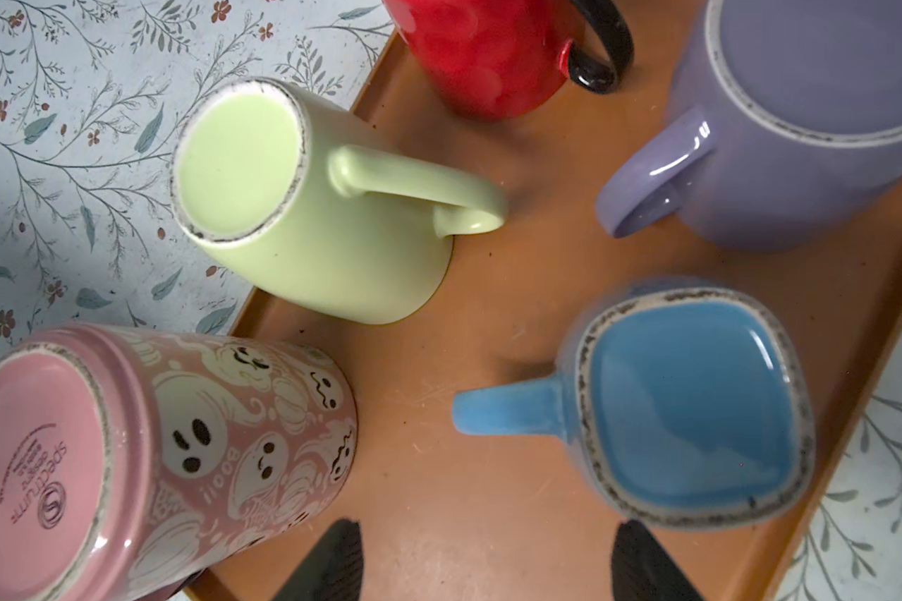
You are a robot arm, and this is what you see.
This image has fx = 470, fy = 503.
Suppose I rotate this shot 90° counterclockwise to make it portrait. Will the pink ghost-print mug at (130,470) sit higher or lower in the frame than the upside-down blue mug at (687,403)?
Lower.
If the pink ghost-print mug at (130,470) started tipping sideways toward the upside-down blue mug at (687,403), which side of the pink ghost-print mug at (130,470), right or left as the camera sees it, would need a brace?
Right.
